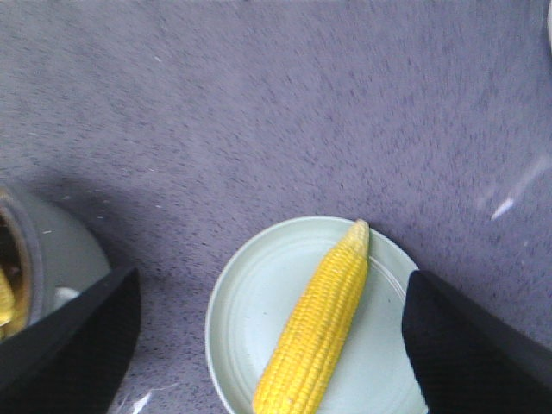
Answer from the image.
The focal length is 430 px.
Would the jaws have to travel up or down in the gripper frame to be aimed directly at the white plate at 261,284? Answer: In the gripper's frame, pointing straight at the white plate at 261,284 requires the gripper to move down.
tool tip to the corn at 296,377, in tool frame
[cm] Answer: Head 2cm to the right, 18cm down and 15cm forward.
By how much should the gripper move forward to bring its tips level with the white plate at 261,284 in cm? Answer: Something like 24cm.
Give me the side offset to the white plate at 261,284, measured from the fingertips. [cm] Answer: It's 1cm to the left.
